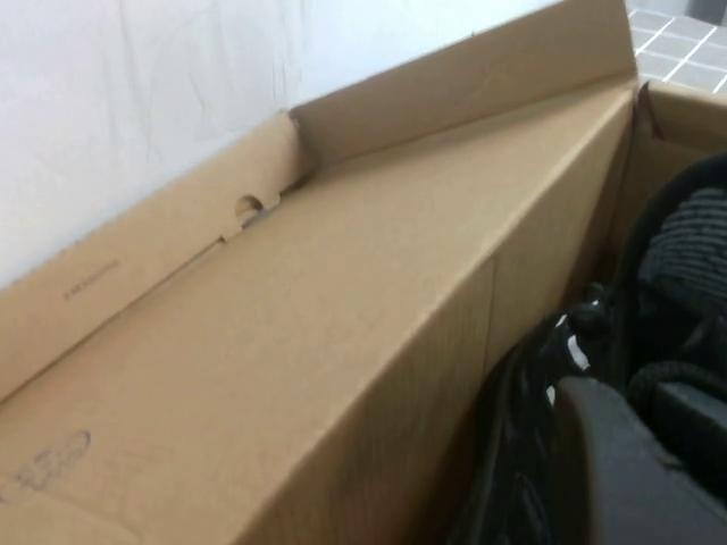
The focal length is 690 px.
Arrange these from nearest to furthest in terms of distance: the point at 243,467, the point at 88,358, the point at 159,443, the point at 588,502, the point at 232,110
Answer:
the point at 588,502
the point at 243,467
the point at 159,443
the point at 88,358
the point at 232,110

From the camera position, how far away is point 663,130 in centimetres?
28.8

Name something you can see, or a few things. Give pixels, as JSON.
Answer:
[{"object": "dark shoe", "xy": [682, 260]}]

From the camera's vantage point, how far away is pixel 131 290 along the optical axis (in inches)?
13.02

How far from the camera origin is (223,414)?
0.18 metres

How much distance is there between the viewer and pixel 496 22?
1.907 ft

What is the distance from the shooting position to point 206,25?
1.112ft

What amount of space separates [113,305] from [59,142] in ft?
0.25

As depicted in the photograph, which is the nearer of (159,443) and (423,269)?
(159,443)

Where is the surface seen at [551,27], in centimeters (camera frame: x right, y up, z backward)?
(8.3, 11.3, -30.2)

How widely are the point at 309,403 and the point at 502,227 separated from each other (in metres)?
0.09

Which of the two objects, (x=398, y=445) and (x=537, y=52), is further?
(x=537, y=52)

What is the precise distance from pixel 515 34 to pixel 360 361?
0.20 m

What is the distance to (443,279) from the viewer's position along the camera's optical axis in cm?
20.1

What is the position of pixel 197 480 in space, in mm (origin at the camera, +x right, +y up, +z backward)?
(-37, -45, -160)

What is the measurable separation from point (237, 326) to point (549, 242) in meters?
0.12

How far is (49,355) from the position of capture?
303mm

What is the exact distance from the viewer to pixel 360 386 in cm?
16.8
